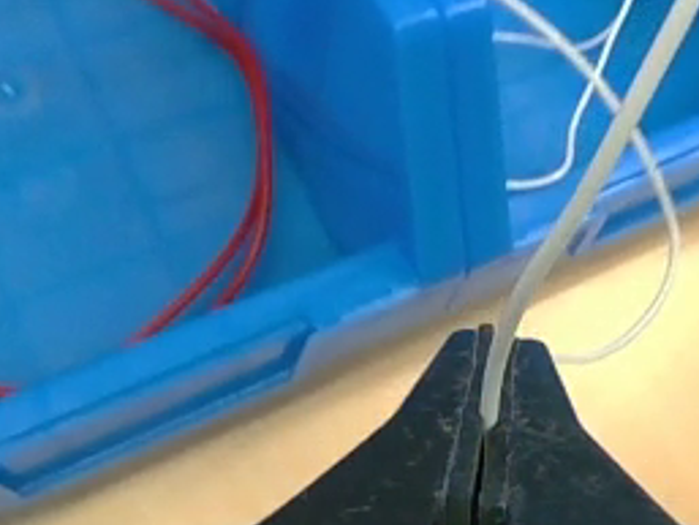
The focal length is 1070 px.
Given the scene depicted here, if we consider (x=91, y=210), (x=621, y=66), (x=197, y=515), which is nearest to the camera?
(x=197, y=515)

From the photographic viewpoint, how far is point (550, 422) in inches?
4.18

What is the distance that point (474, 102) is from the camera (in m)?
0.226

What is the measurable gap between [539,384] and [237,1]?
0.214m

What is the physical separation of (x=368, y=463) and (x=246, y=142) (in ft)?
0.754

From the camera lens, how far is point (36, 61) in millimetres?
323

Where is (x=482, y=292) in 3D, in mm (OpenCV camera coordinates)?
(36, 8, 286)

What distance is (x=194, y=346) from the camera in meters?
0.241

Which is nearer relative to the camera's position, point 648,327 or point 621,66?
point 648,327

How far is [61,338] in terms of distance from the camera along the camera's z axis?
294 mm

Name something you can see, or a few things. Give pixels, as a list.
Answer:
- white cable (675, 28)

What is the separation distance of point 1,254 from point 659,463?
0.622 ft

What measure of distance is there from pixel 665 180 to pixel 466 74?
85 mm

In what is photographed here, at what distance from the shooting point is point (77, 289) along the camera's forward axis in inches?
11.80

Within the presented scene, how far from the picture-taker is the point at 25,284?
29.9 centimetres

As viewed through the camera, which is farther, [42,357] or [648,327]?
[648,327]

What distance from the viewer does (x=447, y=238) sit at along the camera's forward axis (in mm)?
246

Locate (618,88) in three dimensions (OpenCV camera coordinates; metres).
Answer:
(0.088, -0.057, 0.340)
